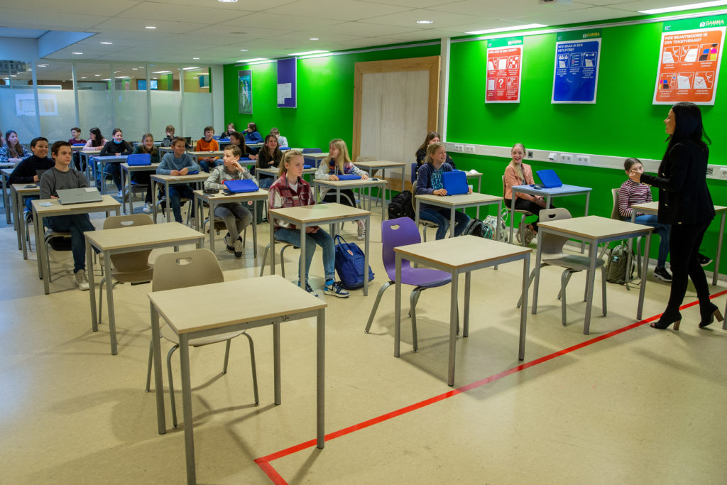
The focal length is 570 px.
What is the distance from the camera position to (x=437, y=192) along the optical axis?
18.7 ft

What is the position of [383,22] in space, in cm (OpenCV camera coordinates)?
(24, -269, 696)

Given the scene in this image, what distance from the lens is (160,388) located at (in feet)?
9.25

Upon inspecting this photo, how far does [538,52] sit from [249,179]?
3.94 metres

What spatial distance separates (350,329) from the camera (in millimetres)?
4223

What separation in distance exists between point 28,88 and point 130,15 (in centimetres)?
684

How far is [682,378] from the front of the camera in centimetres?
355

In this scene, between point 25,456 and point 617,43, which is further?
point 617,43

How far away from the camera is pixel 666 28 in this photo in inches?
233

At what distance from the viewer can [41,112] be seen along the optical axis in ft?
40.2

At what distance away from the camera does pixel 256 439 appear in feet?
9.14

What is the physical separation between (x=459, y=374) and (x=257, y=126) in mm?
10931

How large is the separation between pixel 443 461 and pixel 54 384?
2287 millimetres

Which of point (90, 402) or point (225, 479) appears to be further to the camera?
point (90, 402)

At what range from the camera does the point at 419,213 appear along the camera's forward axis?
582 cm

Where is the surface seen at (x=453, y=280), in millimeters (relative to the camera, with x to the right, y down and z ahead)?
(512, 214, 3242)

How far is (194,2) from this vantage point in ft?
19.0

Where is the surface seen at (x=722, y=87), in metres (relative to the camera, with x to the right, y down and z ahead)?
(3.53, -1.52, 5.60)

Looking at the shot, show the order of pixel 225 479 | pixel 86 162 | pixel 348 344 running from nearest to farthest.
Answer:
pixel 225 479 → pixel 348 344 → pixel 86 162

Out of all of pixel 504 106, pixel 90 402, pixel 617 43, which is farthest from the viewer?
pixel 504 106

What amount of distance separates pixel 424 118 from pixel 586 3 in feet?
11.9

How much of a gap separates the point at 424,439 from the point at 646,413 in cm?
129

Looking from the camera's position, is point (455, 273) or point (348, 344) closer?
point (455, 273)
